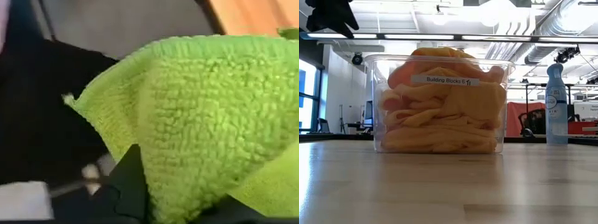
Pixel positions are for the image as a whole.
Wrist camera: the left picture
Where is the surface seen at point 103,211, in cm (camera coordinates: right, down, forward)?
(-0.9, 2.0, 6.0)

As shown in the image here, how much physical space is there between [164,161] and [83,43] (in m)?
2.106

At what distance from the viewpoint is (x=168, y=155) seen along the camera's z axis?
0.267 ft

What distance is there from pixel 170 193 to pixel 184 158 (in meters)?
0.010

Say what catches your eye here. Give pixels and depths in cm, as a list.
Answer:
- green towel (167, 194): 7.7 cm

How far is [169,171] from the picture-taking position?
0.082 meters

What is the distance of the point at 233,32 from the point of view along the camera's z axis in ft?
1.744

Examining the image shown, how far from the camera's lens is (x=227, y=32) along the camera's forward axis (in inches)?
21.29

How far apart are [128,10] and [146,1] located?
14.4 centimetres

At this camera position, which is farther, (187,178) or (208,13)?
(208,13)

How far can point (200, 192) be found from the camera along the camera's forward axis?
0.070 metres

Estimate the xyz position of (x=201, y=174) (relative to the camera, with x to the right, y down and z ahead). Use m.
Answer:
(0.013, 0.015, 0.076)

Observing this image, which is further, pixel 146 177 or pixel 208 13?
pixel 208 13

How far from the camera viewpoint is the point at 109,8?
6.141ft

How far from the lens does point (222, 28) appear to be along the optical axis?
544mm

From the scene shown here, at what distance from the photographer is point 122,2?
5.898 feet

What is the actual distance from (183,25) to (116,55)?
51.4 cm
